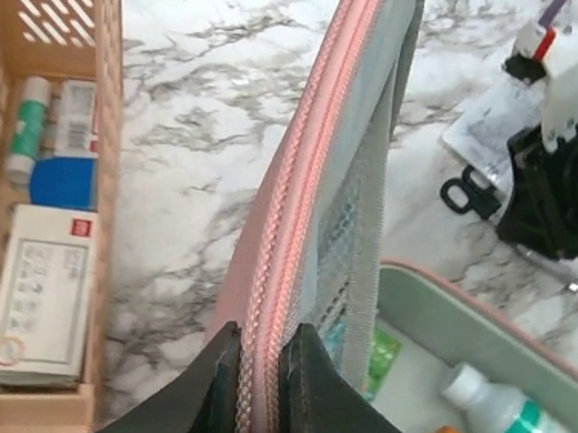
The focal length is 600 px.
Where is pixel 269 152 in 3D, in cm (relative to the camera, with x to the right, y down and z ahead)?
(-1.6, -5.2, 50.3)

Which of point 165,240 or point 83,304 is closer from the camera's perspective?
point 83,304

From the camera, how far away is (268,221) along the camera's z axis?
0.131 metres

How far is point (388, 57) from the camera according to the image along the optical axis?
180 mm

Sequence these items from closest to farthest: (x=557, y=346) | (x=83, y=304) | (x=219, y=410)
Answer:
1. (x=219, y=410)
2. (x=83, y=304)
3. (x=557, y=346)

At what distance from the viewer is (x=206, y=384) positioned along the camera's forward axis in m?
0.099

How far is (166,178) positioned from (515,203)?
27.2 centimetres

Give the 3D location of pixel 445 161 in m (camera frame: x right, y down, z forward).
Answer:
(0.139, -0.048, 0.542)

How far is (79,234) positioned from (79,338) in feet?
0.229

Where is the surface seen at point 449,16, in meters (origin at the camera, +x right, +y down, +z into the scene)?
(0.165, -0.205, 0.631)

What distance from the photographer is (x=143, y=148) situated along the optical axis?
47.7cm

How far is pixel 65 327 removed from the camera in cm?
36.0

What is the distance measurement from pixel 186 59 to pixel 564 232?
33.3 cm

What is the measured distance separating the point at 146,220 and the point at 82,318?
105 millimetres

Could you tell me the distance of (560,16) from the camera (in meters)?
0.675

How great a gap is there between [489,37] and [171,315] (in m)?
0.438

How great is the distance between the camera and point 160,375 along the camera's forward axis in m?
0.401

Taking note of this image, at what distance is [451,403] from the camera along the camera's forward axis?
0.430m

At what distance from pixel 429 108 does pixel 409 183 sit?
3.50 inches

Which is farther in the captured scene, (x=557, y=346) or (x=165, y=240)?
(x=557, y=346)

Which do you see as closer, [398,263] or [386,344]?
[398,263]

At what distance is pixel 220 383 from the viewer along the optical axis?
10.1 centimetres

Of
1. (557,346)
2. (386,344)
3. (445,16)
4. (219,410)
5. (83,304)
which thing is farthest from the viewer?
(445,16)
